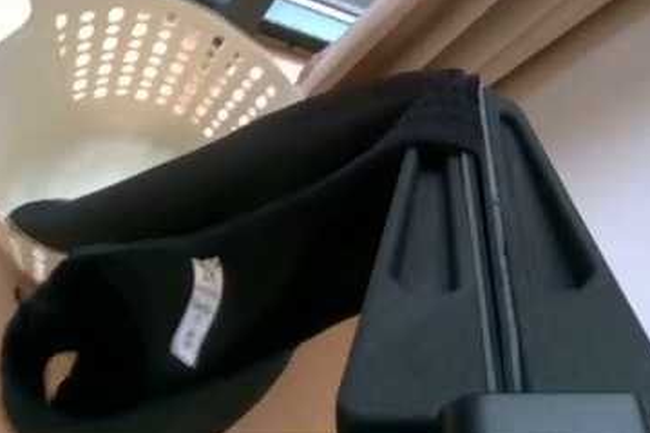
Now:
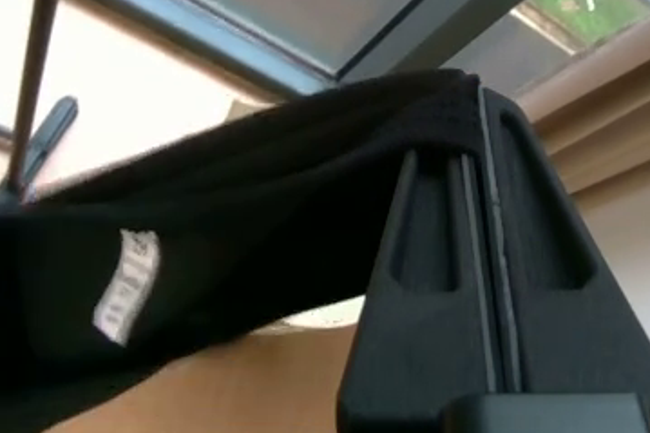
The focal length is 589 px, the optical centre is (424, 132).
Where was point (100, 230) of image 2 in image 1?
moved
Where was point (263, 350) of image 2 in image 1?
hidden
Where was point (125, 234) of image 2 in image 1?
moved
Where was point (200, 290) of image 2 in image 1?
moved
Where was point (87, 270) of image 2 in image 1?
moved
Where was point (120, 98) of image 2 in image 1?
out of view
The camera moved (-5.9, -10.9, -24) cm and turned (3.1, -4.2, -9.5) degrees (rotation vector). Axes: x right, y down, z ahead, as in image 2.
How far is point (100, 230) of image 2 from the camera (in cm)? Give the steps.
In image 1: it moved, so can't triangulate
Estimated depth ≈ 17.2 cm
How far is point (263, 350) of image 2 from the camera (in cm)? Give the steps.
In image 1: hidden, so can't triangulate
Estimated depth ≈ 111.8 cm
